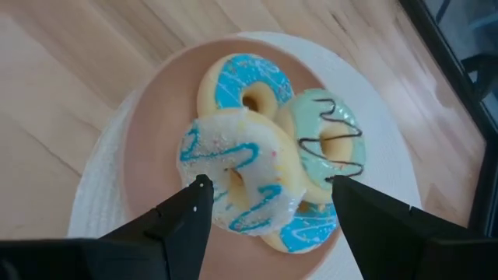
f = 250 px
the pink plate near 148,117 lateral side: left
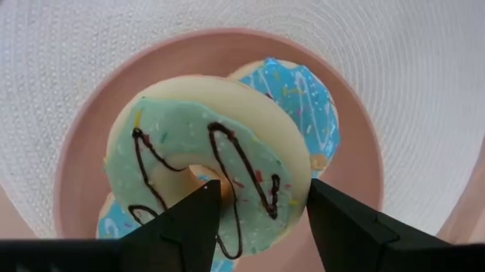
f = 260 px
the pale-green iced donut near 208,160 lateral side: left
